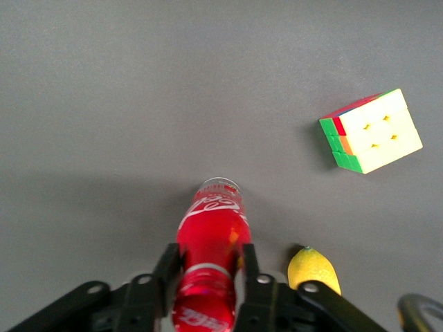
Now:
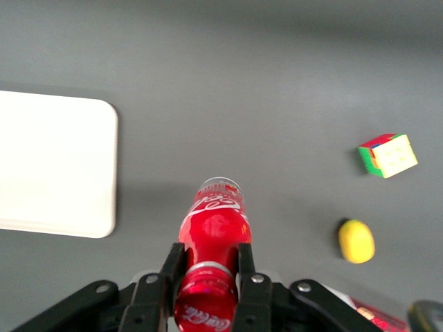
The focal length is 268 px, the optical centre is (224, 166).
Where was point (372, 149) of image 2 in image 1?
[341, 119]
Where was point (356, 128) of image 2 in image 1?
[314, 88]
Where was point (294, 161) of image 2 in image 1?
[209, 145]
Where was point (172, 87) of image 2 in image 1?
out of view
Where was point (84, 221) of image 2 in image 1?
out of view
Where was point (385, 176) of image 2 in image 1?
[364, 169]
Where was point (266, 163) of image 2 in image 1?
[159, 149]
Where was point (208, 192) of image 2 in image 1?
moved
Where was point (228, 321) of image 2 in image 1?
moved
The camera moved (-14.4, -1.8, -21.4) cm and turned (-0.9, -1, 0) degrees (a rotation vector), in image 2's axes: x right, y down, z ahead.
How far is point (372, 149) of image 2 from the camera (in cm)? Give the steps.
In image 1: (341, 119)
Lens distortion: small
Without the rotation = (341, 119) rotated by (0.9, 1, 0) degrees = (347, 114)
Disparity in y = 114 - 149 = -35 px
Pixels from centre = 114 - 166 = -52 px
Depth = (focal length × move down - pixels from centre × move ahead) / disparity = (268 × (-1.8) - (-52) × (-21.4)) / (-35) = (-482.4 - 1112.8) / (-35) = -1595.2 / (-35) = 45.6 cm
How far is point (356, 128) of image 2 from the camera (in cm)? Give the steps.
In image 1: (314, 88)
Lens distortion: small
Without the rotation = (314, 88) rotated by (0.9, 1, 0) degrees = (320, 83)
Disparity in y = 83 - 128 = -45 px
Pixels from centre = 83 - 166 = -83 px
Depth = (focal length × move down - pixels from centre × move ahead) / disparity = (268 × (-1.8) - (-83) × (-21.4)) / (-45) = (-482.4 - 1776.2) / (-45) = -2258.6 / (-45) = 50.2 cm
